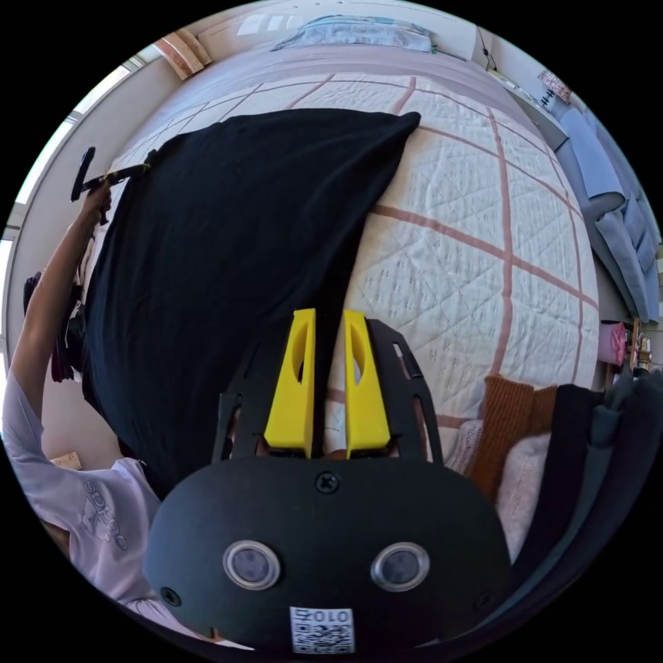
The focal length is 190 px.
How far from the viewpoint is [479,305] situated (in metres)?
0.17

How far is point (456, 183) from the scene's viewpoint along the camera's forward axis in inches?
6.63

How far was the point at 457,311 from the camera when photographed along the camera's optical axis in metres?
0.17

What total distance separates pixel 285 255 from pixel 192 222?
0.17m

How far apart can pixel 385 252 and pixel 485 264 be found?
12.0cm

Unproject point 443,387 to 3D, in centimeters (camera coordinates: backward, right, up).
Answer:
(-17.8, 11.5, -5.0)

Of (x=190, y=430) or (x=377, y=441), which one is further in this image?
(x=190, y=430)

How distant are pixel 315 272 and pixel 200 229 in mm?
176

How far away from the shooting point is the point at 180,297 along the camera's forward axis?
7.92 inches

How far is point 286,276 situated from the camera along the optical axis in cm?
18.8

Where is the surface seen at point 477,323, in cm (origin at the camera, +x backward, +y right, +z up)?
(-17.2, 15.5, 1.6)

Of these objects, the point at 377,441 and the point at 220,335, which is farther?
the point at 220,335

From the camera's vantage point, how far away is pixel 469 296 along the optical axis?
0.567 feet

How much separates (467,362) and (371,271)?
138 millimetres

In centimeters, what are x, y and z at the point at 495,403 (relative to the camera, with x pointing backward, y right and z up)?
(-13.5, 15.1, -6.0)

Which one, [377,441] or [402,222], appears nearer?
[377,441]

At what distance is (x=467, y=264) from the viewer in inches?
6.77

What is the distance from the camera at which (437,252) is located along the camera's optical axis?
17.6cm

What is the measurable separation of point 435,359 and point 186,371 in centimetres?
28.7

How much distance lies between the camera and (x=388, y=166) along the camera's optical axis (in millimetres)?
173

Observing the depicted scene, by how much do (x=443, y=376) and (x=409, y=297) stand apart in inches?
3.48
